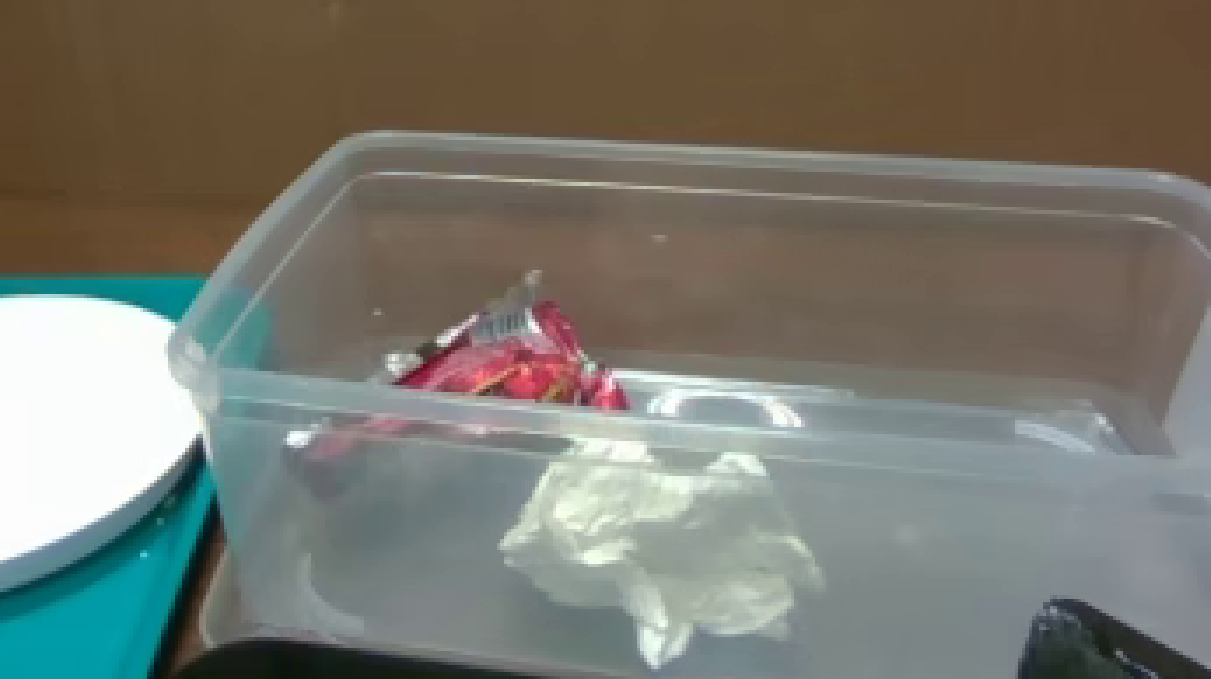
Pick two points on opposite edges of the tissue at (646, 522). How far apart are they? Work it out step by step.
True span ≈ 7.6 cm
Opposite edges: (557, 462), (789, 619)
Apparent span = √((789 − 557)² + (619 − 462)²) = 280 px
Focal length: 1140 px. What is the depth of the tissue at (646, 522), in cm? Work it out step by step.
Depth = focal length × true span ÷ apparent span = 1140 × 7.6 ÷ 280 = 30.9 cm
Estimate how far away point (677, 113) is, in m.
0.599
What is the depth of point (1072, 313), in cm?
41.7
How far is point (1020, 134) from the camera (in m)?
0.576
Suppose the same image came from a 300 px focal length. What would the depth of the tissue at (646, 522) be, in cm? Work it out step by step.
Depth = focal length × true span ÷ apparent span = 300 × 7.6 ÷ 280 = 8.1 cm
